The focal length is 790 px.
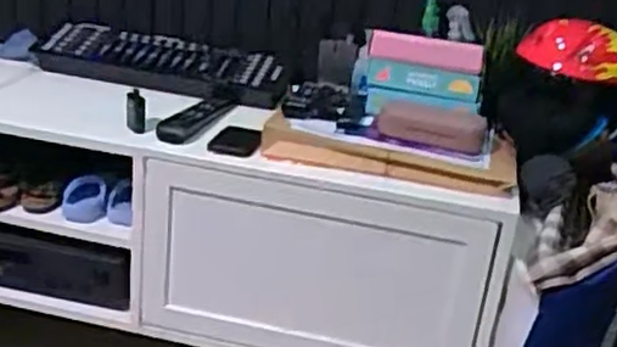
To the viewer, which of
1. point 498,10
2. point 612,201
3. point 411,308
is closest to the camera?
point 612,201

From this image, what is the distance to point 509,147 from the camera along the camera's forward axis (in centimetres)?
124.2

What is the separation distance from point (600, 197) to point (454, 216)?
22.1cm

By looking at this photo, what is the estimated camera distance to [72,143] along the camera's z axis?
49.09 inches

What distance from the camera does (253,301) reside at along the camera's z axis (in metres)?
1.283

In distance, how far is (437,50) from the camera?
1282 millimetres

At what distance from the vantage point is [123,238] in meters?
1.300

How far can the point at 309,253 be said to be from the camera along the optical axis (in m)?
1.228

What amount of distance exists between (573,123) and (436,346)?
41.9 centimetres

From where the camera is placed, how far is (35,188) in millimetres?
1312

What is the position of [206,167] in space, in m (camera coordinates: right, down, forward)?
(-0.156, -0.009, 1.210)

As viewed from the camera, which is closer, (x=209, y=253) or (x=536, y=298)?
(x=536, y=298)

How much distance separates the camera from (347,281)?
4.035 ft

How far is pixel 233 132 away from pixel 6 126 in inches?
14.07

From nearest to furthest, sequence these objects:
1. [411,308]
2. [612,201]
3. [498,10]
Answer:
[612,201]
[411,308]
[498,10]

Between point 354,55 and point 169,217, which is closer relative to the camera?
point 169,217

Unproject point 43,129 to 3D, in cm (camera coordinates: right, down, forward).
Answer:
(-41.6, -6.9, 124.8)

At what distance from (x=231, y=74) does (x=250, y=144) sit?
212mm

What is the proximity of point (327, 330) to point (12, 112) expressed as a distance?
0.618 m

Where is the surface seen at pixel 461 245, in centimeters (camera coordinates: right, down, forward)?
(22.6, 10.6, 115.1)

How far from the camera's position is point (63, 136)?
123.8 centimetres

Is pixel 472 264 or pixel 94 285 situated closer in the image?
pixel 472 264

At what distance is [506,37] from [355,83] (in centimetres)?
27.6
